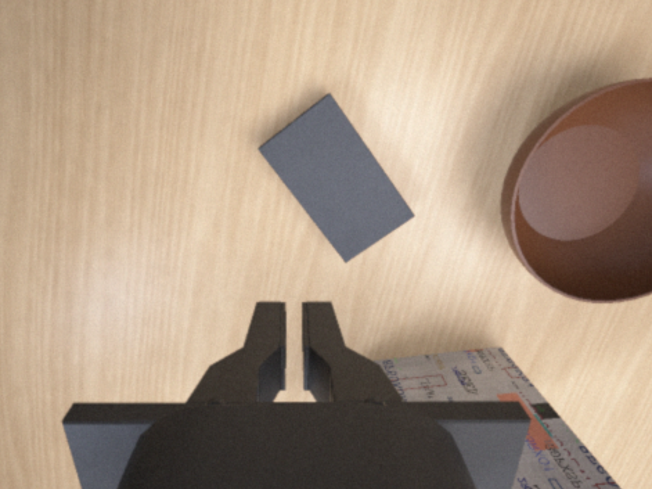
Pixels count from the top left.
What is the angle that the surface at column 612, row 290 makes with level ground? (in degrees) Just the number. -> 80
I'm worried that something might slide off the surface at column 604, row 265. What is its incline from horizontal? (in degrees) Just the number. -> 51
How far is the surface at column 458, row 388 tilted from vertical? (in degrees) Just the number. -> 0
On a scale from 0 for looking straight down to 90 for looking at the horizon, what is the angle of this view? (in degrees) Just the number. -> 21
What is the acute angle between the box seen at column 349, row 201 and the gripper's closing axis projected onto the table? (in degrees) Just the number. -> 53
